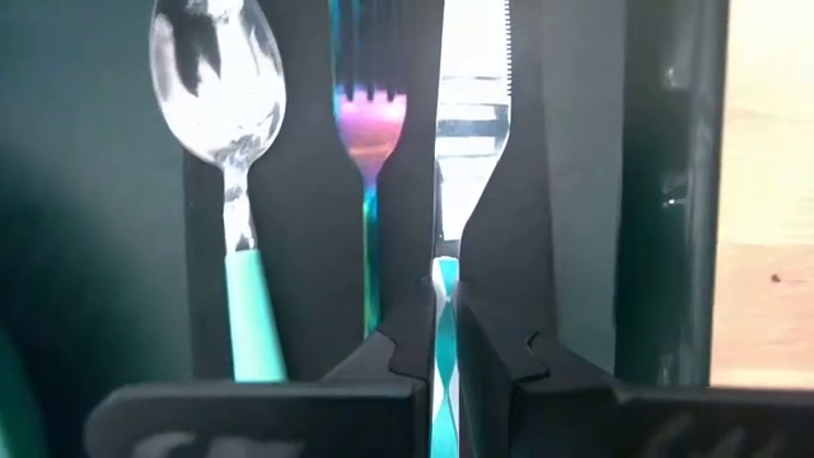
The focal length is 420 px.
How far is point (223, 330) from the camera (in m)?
0.136
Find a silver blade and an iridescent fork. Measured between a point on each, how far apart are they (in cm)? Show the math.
Silver blade: pixel (476, 42), depth: about 12.5 cm
Iridescent fork: pixel (369, 90), depth: about 12.8 cm
Offset in the image plane: about 3.5 cm
Depth offset = 12.8 - 12.5 = 0.3 cm
Straight-line distance = sqrt(offset in the image plane^2 + depth offset^2) = sqrt(3.5^2 + 0.3^2) = 3.5 cm
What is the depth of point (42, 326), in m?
0.135
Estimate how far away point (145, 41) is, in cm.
13.3
